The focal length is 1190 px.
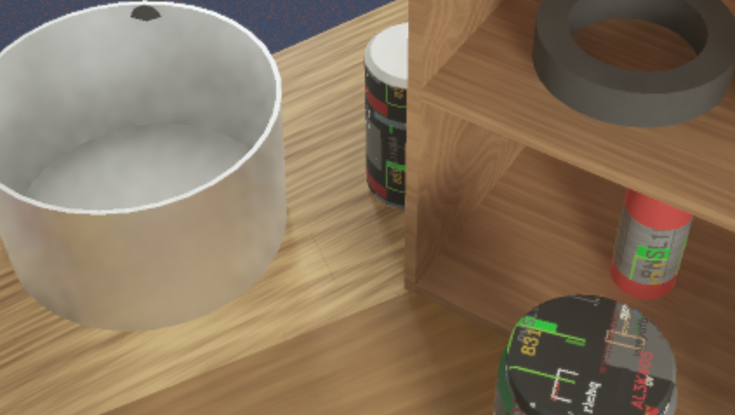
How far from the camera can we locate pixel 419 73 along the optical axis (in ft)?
2.119

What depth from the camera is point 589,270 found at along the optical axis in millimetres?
787

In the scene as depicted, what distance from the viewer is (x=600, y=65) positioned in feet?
2.066

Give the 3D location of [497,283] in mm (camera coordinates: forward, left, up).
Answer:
(780, -85, -50)

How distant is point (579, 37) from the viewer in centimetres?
68.3

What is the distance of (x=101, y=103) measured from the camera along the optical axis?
0.868 metres

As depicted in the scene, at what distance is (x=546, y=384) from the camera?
1.844ft

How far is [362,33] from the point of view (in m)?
0.972

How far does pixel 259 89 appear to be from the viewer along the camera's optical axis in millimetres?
815

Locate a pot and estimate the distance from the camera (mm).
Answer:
[134, 143], 881 mm
